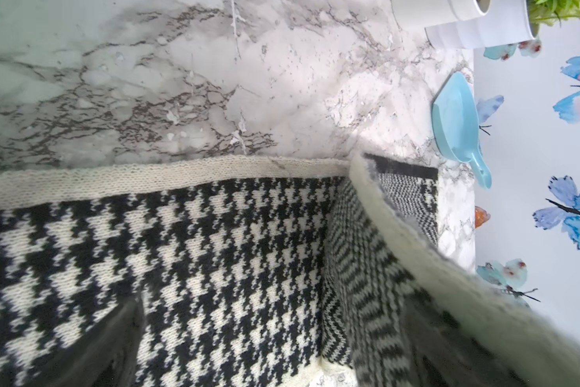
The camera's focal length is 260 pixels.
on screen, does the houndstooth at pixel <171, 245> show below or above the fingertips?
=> above
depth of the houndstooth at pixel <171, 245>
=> 18 cm
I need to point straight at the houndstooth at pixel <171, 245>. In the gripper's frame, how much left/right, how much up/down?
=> left by 6 cm, then down by 4 cm
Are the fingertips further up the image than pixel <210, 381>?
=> yes
